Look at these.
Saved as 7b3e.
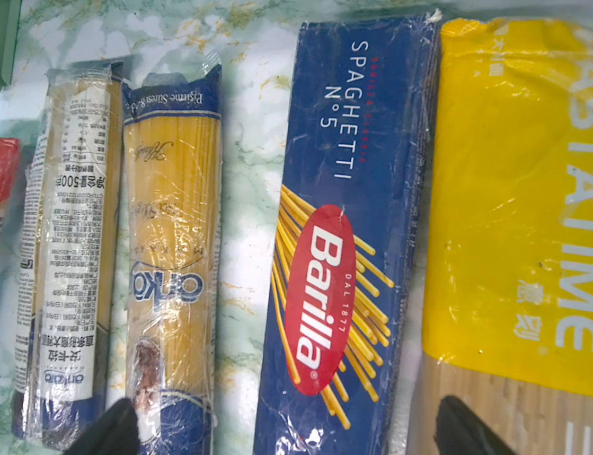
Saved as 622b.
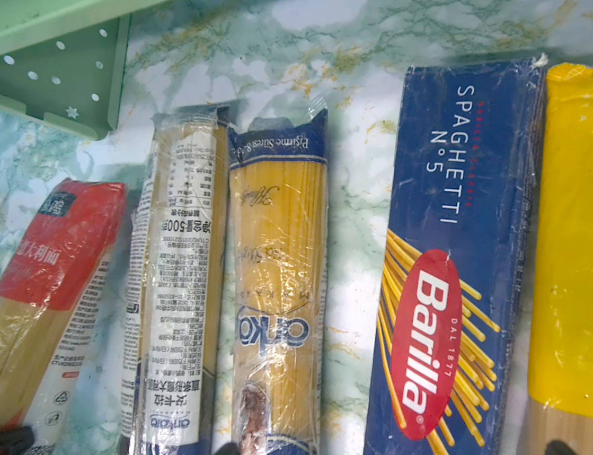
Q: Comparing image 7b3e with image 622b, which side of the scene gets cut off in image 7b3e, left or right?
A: Left.
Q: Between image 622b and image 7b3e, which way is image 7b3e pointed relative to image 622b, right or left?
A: Right.
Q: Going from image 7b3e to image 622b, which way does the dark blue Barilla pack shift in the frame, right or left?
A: Right.
